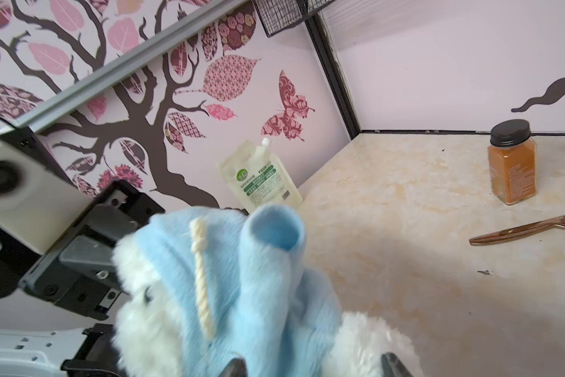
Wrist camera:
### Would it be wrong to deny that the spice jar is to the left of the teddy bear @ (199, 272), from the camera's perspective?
No.

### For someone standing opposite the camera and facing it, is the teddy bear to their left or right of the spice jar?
Right.

